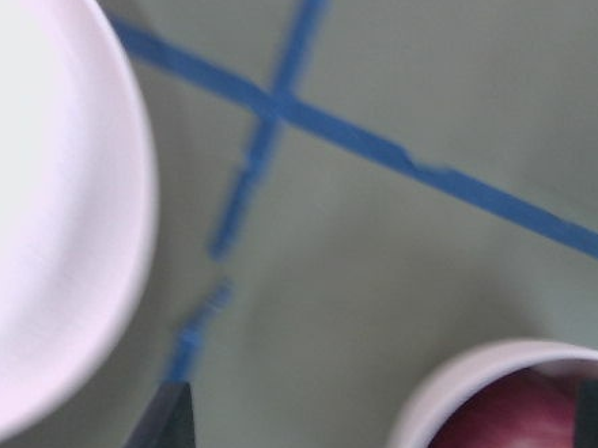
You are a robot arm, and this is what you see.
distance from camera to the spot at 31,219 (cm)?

Roughly 23.9 cm.

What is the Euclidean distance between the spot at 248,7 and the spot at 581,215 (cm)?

It comes to 15.8 cm.

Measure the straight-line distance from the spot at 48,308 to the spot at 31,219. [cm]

Straight line: 3.3 cm.

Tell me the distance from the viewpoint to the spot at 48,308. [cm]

About 23.9 cm.

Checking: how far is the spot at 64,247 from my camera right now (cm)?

About 23.8 cm.

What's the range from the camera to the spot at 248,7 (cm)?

23.7 cm, roughly.

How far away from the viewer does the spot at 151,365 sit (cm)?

25.5 cm.

